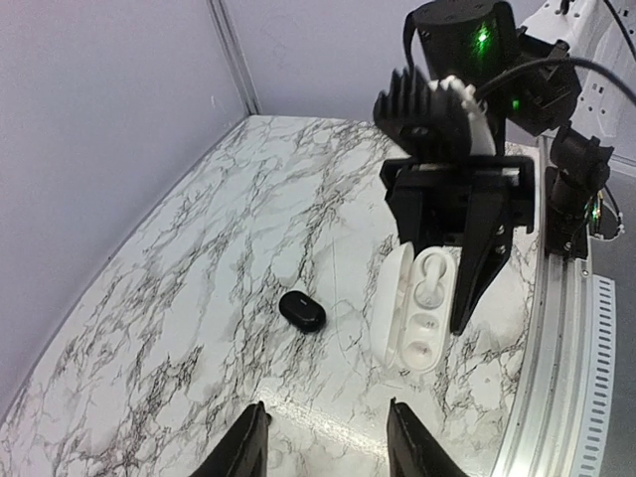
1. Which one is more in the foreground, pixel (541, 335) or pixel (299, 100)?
pixel (541, 335)
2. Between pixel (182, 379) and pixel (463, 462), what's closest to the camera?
pixel (463, 462)
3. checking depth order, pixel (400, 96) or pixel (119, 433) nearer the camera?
pixel (400, 96)
